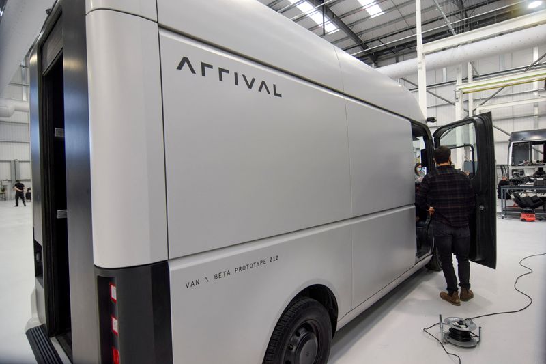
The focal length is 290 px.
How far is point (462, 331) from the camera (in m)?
2.377
